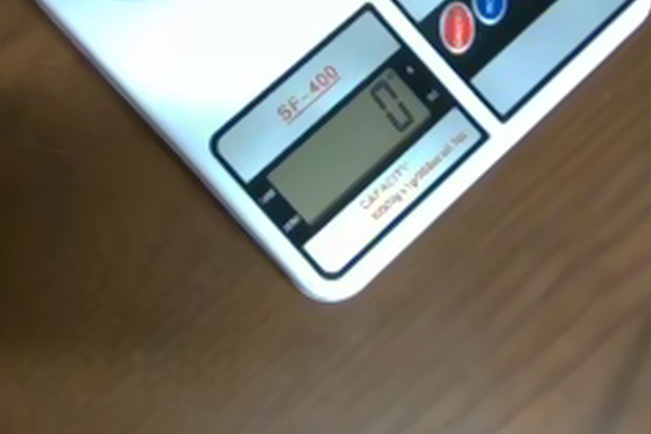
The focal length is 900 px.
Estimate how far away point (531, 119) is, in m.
0.274
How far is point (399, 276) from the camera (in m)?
0.276
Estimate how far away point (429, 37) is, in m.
0.274
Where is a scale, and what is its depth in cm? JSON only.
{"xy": [341, 34], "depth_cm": 27.0}
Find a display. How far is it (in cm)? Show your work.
Pixel: (385, 116)
Opposite edges: (289, 199), (413, 90)
Size in the image = √((413 - 289)² + (199 - 90)²) = 165 px
Physical size ≈ 5.1 cm
Distance from the camera = focal length × physical size / size in the image = 900 × 5.1 / 165 = 27.8 cm
